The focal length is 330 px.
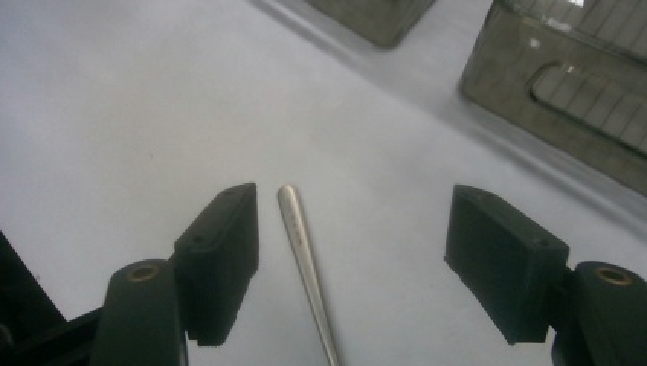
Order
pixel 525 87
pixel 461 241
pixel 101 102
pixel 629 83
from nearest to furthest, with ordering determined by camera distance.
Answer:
pixel 461 241 < pixel 629 83 < pixel 525 87 < pixel 101 102

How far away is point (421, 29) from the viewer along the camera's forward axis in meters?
0.221

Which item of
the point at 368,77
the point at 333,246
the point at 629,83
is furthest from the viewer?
the point at 368,77

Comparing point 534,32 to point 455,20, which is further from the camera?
point 455,20

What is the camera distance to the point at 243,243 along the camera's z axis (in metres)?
0.083

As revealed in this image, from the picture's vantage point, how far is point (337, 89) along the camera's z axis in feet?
0.722

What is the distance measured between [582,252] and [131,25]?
342mm

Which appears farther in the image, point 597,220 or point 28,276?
point 28,276

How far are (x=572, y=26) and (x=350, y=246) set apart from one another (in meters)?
0.147

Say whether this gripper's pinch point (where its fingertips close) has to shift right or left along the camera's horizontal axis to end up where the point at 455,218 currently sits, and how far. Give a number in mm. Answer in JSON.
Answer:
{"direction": "right", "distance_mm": 28}

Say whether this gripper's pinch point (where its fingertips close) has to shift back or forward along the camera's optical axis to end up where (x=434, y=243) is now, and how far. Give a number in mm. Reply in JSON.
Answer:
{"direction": "forward", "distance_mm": 76}

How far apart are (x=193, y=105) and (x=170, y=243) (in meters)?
0.096

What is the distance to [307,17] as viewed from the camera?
237 mm

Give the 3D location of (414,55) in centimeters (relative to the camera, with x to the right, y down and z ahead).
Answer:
(6.0, -8.4, 21.8)

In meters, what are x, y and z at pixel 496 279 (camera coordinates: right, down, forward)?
(0.040, 0.022, 0.077)

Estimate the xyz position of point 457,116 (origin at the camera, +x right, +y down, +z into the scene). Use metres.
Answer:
(0.082, -0.041, 0.204)

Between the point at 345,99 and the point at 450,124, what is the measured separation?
0.068 m

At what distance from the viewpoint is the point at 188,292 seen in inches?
2.60

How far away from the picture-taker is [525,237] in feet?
0.230

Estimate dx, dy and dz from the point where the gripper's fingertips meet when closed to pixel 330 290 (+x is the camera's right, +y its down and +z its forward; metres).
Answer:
(-0.005, 0.055, 0.078)

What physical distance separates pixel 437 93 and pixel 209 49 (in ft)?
0.540

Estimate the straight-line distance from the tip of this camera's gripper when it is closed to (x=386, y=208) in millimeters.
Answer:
90

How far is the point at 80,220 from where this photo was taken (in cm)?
22.5

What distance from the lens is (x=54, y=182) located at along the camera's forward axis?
235 mm

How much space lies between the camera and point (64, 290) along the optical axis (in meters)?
0.214

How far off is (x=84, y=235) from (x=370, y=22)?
23.3cm

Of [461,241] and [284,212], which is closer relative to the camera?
[461,241]
